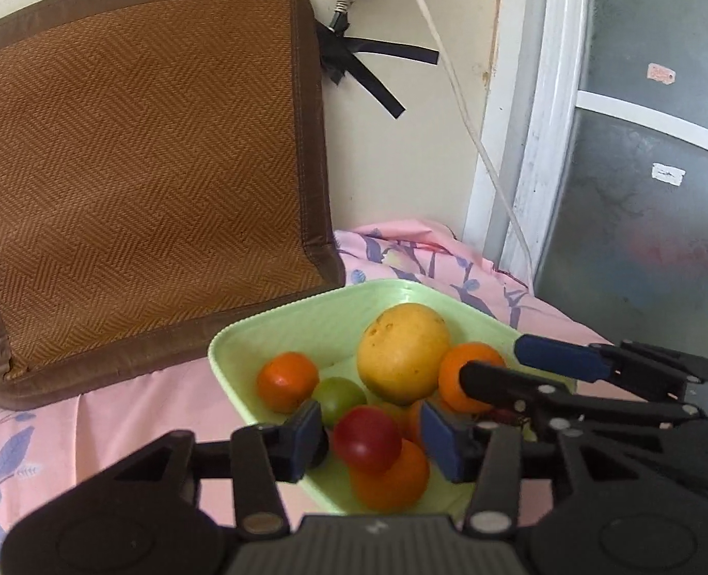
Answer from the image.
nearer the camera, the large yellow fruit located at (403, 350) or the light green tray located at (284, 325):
the large yellow fruit
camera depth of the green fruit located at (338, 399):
7.5 in
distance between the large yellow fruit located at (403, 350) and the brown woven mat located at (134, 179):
10.3 in
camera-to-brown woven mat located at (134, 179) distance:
11.1 in
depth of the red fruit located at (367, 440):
6.0 in
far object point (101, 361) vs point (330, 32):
point (330, 32)
